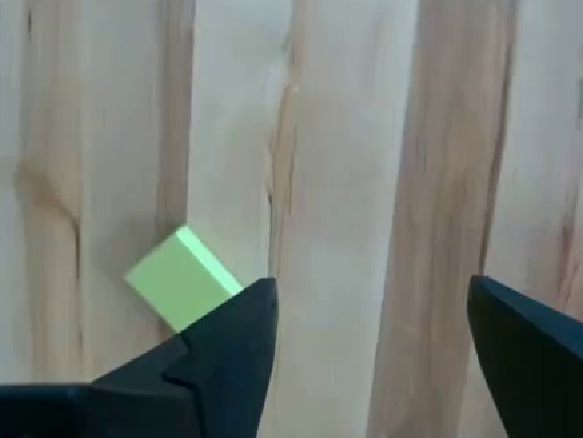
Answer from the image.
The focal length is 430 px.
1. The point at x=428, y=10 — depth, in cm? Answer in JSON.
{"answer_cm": 17.1}
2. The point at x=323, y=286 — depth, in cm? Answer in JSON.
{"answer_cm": 19.3}
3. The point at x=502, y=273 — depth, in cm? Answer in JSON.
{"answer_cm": 18.6}
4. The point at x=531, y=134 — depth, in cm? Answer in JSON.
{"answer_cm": 17.5}
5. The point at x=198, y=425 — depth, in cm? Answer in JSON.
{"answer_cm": 6.3}
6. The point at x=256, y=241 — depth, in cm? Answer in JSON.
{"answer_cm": 19.1}
